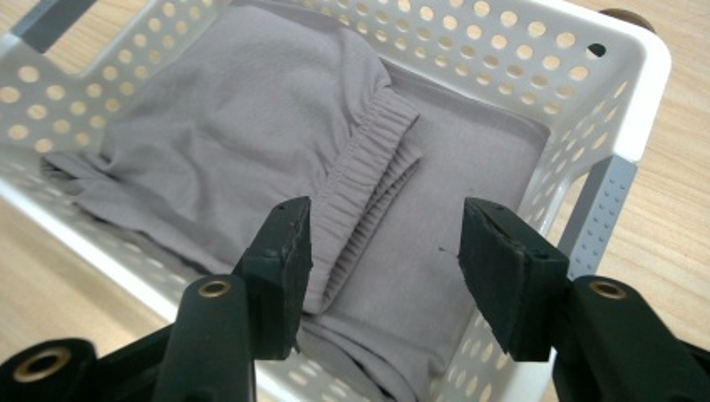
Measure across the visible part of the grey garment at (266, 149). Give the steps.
True size ≈ 16.8 cm
Edge pixels: (152, 80), (379, 217)
Size in the image = √((379 − 152)² + (217 − 80)²) = 265 px
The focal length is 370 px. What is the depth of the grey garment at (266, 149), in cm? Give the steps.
Depth = focal length × true size ÷ size in the image = 370 × 16.8 ÷ 265 = 23.5 cm
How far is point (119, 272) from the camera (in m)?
0.140
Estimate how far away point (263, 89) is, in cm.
23.4
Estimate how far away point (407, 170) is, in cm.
22.3
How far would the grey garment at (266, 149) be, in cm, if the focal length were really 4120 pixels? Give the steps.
Depth = focal length × true size ÷ size in the image = 4120 × 16.8 ÷ 265 = 261.2 cm
